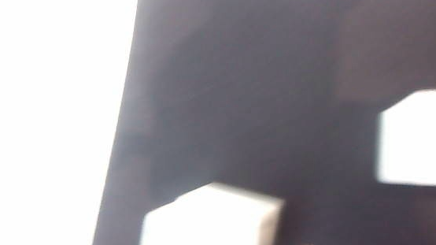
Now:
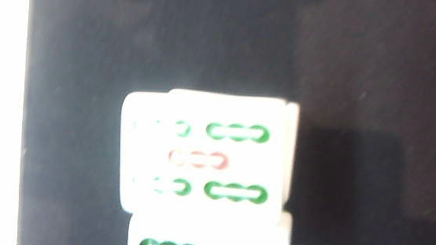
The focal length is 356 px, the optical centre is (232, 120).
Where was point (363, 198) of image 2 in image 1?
out of view
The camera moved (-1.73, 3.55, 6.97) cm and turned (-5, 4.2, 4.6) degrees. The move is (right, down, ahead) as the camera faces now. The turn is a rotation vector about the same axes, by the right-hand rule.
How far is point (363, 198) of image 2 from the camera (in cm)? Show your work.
In image 1: out of view, so can't triangulate
Estimated depth ≈ 12.6 cm
